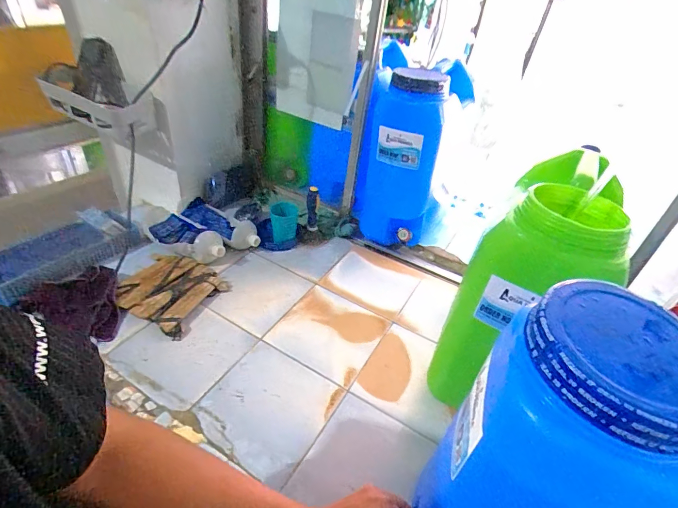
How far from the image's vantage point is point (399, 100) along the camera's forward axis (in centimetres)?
79.0

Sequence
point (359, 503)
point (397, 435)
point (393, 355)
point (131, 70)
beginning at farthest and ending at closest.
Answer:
point (131, 70), point (393, 355), point (397, 435), point (359, 503)

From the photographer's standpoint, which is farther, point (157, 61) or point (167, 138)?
point (167, 138)

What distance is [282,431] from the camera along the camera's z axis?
0.61 metres

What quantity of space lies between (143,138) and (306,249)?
459 mm

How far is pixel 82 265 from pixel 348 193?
633 mm

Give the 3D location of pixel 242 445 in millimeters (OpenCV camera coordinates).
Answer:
(-151, 298, 589)

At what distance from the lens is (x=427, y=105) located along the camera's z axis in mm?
775

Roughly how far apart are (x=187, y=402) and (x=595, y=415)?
1.945 feet

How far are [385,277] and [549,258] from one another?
0.52 metres

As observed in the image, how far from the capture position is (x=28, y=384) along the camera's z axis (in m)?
0.26

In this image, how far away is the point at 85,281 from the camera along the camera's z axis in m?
0.77

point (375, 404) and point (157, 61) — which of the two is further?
point (157, 61)

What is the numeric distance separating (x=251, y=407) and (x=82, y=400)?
365 mm

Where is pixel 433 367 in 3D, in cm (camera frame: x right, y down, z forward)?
(16.4, 19.8, 65.9)

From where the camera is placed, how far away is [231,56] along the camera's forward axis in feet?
2.47

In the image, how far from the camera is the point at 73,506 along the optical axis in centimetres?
28.6

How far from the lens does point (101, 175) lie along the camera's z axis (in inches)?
43.41

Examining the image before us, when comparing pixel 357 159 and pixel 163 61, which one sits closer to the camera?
pixel 163 61

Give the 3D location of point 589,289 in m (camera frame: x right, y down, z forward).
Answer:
(0.192, 0.027, 0.290)

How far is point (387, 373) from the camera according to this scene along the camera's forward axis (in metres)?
0.72

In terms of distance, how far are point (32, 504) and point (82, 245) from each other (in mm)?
747

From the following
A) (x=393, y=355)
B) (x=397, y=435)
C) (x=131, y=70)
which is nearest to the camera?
(x=397, y=435)
